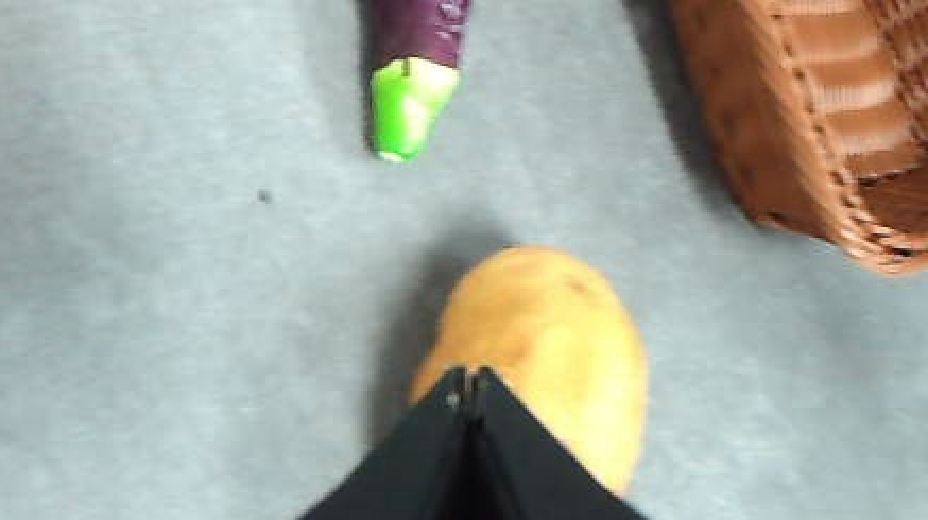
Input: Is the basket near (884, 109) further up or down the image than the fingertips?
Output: Up.
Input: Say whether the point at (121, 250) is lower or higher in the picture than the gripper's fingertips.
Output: Higher.
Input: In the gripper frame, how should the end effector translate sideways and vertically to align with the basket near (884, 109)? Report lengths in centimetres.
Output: 20.0 centimeters to the right, 4.8 centimeters down.
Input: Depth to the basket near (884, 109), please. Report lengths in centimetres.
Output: 46.5 centimeters.
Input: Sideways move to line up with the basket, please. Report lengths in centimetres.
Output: 20.0 centimeters to the right.
